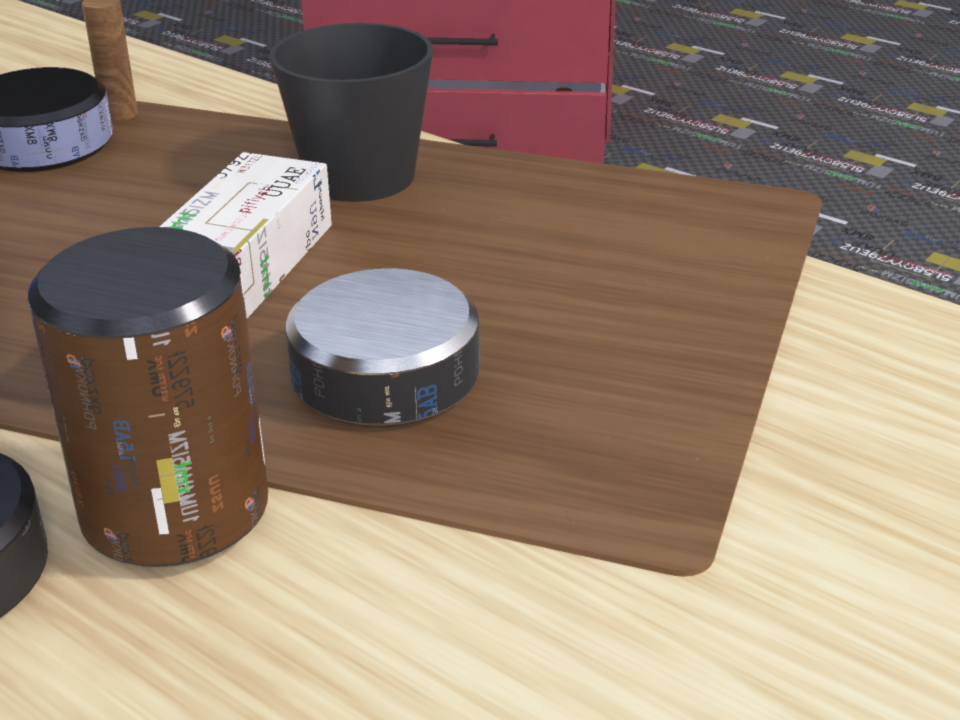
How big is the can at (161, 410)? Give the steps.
Physical size ≈ 12.6 cm
Edges: (122, 230), (195, 561)
Apparent size = sqrt((195 - 122)^2 + (561 - 230)^2) = 339 px
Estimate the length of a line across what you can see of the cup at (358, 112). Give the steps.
Physical size ≈ 7.5 cm
Edges: (286, 112), (423, 112)
Apparent size = 423 - 286 = 137 px
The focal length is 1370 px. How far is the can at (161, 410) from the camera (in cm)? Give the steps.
Depth = focal length * physical size / apparent size = 1370 * 12.6 / 339 = 50.9 cm
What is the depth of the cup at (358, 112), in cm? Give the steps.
Depth = focal length * physical size / apparent size = 1370 * 7.5 / 137 = 75.0 cm
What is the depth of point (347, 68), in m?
0.798
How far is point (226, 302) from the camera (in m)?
0.475
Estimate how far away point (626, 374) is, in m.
0.622
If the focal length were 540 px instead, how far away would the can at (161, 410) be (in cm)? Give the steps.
Depth = focal length * physical size / apparent size = 540 * 12.6 / 339 = 20.1 cm
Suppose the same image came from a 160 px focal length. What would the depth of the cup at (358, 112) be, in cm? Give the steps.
Depth = focal length * physical size / apparent size = 160 * 7.5 / 137 = 8.8 cm
